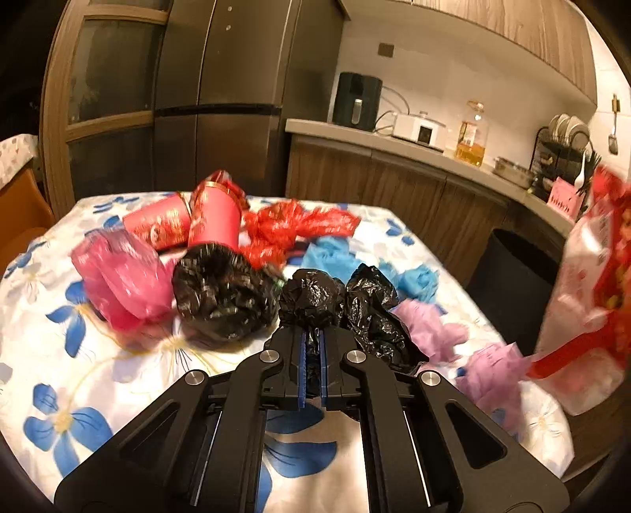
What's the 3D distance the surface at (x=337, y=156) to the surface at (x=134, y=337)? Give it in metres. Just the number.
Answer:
0.855
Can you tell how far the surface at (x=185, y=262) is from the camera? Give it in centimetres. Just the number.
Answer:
18.0
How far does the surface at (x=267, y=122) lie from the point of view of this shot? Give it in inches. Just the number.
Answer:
29.2
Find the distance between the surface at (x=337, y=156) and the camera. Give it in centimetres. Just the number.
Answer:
85.1
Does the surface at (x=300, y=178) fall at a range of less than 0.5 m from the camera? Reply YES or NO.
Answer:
NO.
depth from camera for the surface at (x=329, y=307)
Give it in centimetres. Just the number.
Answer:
10.0
